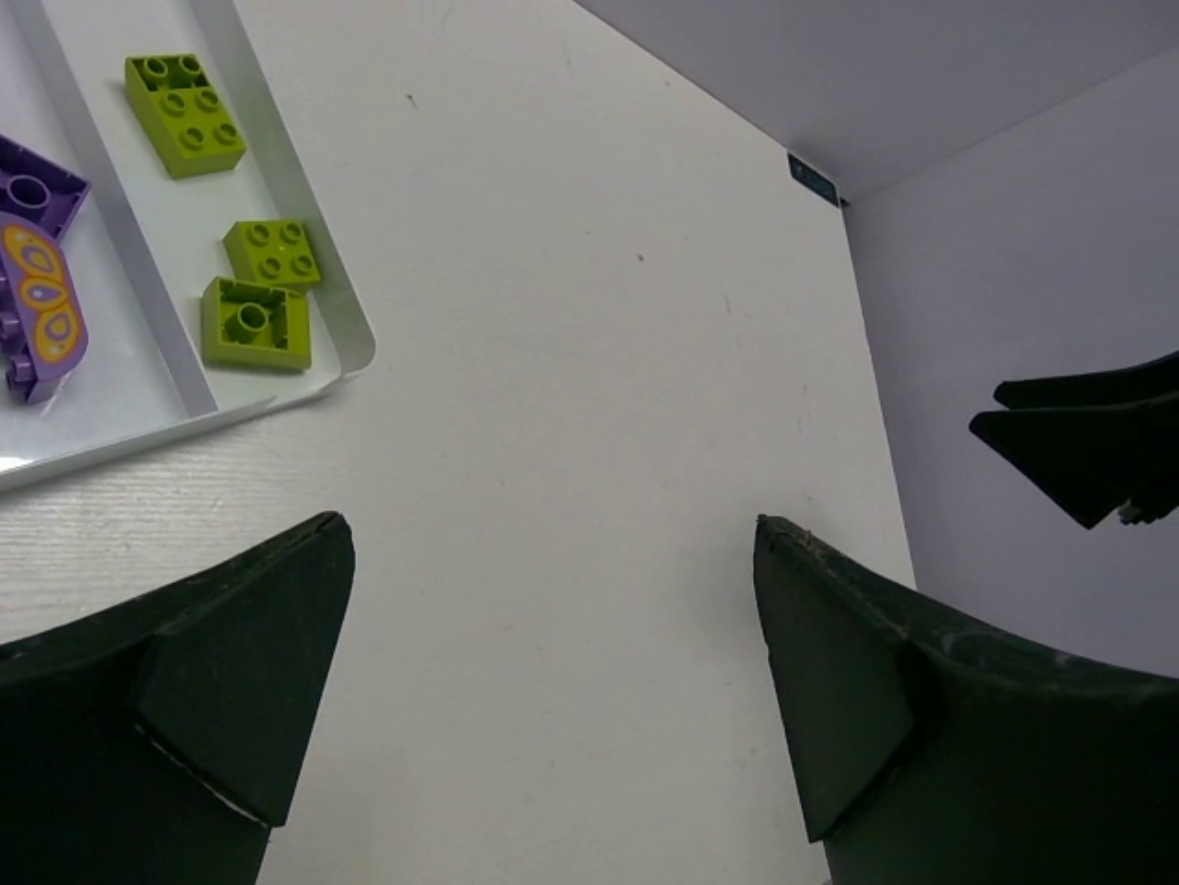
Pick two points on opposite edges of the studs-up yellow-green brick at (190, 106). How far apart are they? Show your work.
Physical size ≈ 3.7 cm
Opposite edges: (145, 133), (216, 92)
Size in pixels = √((216 − 145)² + (133 − 92)²) = 82 px
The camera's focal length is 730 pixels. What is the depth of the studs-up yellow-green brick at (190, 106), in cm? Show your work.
Distance from the camera = focal length × physical size / size in pixels = 730 × 3.7 / 82 = 32.9 cm
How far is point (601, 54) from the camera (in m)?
0.59
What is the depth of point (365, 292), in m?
0.39
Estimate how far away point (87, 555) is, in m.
0.28
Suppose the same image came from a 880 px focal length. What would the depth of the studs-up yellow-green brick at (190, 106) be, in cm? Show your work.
Distance from the camera = focal length × physical size / size in pixels = 880 × 3.7 / 82 = 39.7 cm
